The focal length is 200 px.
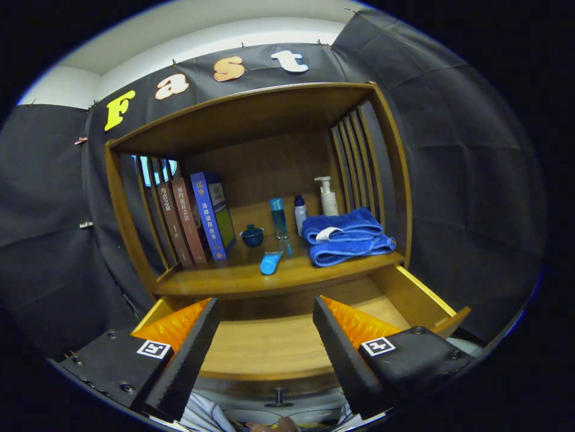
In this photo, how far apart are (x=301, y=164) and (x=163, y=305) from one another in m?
0.624

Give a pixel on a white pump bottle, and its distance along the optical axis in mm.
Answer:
(327, 195), 578 mm

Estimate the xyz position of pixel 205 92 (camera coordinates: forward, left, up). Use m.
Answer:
(0.773, 0.407, 0.767)

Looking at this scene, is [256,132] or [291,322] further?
[256,132]

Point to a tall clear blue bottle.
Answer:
[278,217]

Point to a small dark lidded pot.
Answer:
(253, 235)

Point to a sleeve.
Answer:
[205,414]

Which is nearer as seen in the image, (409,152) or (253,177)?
(253,177)

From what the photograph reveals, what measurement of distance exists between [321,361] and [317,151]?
26.54 inches

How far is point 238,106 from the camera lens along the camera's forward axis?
300 mm

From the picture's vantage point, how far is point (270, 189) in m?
0.670

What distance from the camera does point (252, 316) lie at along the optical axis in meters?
0.392

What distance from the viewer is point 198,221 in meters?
0.507

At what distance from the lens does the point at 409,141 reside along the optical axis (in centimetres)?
76.2

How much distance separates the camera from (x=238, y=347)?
29.1cm

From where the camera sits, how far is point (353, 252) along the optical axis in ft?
1.190

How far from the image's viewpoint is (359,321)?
95mm

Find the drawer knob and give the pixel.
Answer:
[278,398]

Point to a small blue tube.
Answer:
(271, 262)

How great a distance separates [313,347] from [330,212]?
42.2cm

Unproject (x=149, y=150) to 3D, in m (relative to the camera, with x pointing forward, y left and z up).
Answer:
(0.378, 0.339, 0.195)

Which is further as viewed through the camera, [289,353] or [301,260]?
[301,260]

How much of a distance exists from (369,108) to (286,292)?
2.946 ft
